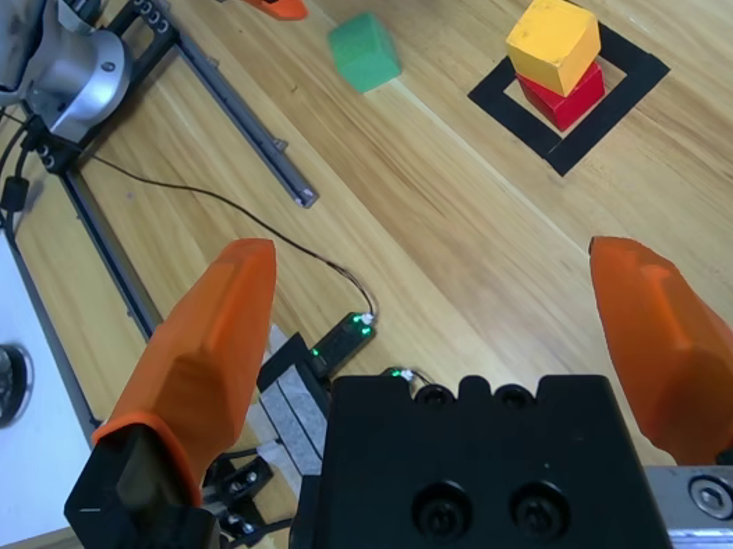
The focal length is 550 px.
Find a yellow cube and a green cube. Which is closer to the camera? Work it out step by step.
Yellow cube: pixel (553, 43), depth ≈ 32.1 cm
Green cube: pixel (364, 53), depth ≈ 42.3 cm
Comparison: 32.1 < 42.3
Answer: yellow cube
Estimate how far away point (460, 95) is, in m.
0.430
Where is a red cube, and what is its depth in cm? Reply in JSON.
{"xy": [566, 110], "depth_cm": 37.0}
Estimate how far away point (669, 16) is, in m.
0.378
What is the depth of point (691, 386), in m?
0.104
